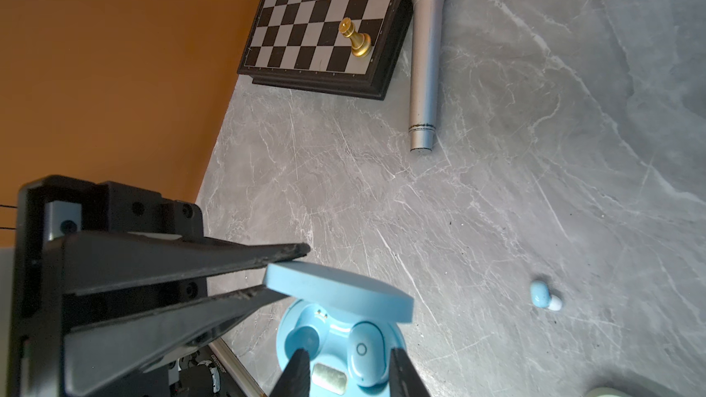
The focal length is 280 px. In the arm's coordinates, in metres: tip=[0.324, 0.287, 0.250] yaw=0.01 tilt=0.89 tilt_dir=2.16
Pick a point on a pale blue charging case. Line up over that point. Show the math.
Pale blue charging case: at (345, 336)
Going straight down, the gripper lands at: (370, 350)
Error right in the picture: about -0.013 m
Error up in the picture: about 0.003 m
Picture right, in the arm's axes = (cos(yaw), sin(yaw)) = (cos(0.01), sin(0.01)) = (1.000, 0.010)
Picture up, in the arm's axes = (-sin(yaw), cos(yaw)) = (-0.010, 1.000)
Move = error right * picture right + error up * picture up = -0.013 * (1.000, 0.010) + 0.003 * (-0.010, 1.000) = (-0.013, 0.003) m
New position = tip + move = (0.324, 0.287) + (-0.013, 0.003) = (0.311, 0.290) m
Distance to move = sqrt((-0.013)^2 + 0.003^2) = 0.013 m
Lined up before moving (within 0.02 m)? 0.013 < 0.02, so yes
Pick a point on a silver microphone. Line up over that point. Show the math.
Silver microphone: at (428, 40)
Going straight down, the gripper lands at: (370, 350)
Error right in the picture: about -0.015 m (measured in the arm's xy plane; from this camera angle, the point appears right of the landing spot)
Error up in the picture: about 0.276 m
Picture right, in the arm's axes = (cos(yaw), sin(yaw)) = (cos(0.01), sin(0.01)) = (1.000, 0.010)
Picture up, in the arm's axes = (-sin(yaw), cos(yaw)) = (-0.010, 1.000)
Move = error right * picture right + error up * picture up = -0.015 * (1.000, 0.010) + 0.276 * (-0.010, 1.000) = (-0.018, 0.276) m
New position = tip + move = (0.324, 0.287) + (-0.018, 0.276) = (0.306, 0.563) m
Distance to move = sqrt((-0.018)^2 + 0.276^2) = 0.277 m
Lined up before moving (within 0.02 m)? 0.277 >= 0.02, so no
